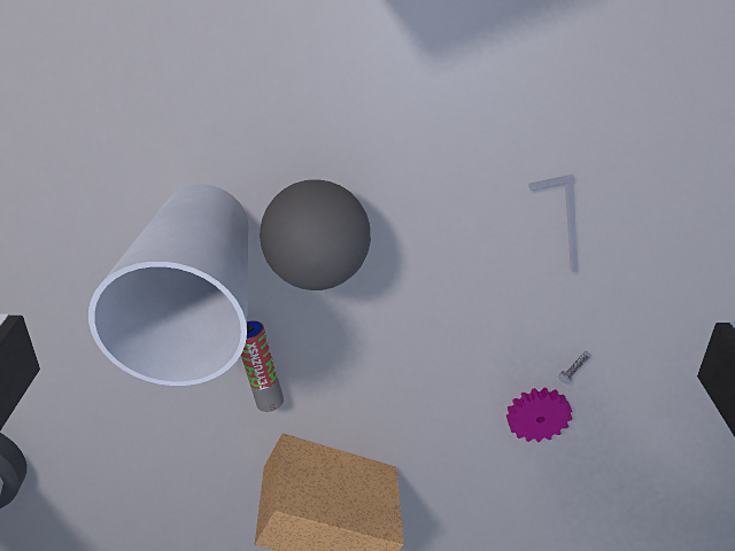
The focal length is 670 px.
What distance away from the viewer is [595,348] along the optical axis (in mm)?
505

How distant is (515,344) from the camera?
1.643 feet

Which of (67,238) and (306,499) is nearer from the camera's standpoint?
(67,238)

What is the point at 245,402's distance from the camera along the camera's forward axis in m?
0.522

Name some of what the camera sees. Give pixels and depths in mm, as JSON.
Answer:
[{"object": "bolt", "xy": [574, 367], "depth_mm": 506}, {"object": "battery", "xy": [261, 369], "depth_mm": 478}, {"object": "cup", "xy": [176, 304], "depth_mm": 407}, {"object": "gear", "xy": [539, 414], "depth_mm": 528}, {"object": "ball", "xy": [315, 234], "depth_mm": 373}, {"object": "hex key", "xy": [569, 209], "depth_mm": 436}]

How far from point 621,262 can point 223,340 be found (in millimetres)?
275

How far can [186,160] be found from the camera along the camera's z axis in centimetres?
41.3

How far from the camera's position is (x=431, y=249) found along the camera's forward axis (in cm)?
45.4

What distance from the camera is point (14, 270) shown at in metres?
0.451

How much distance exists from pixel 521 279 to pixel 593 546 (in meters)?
0.323

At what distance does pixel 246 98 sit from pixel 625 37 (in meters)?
0.220

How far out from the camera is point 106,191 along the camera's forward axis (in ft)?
1.385

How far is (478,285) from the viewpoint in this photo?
1.544ft

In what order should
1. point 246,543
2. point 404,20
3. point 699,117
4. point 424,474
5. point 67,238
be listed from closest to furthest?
point 404,20 → point 699,117 → point 67,238 → point 424,474 → point 246,543

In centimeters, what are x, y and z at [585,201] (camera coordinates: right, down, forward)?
(14.2, -4.8, 43.8)

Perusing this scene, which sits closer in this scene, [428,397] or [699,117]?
[699,117]

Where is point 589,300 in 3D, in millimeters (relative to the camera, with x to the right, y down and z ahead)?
(159, 18, 481)

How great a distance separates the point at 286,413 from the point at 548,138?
286mm
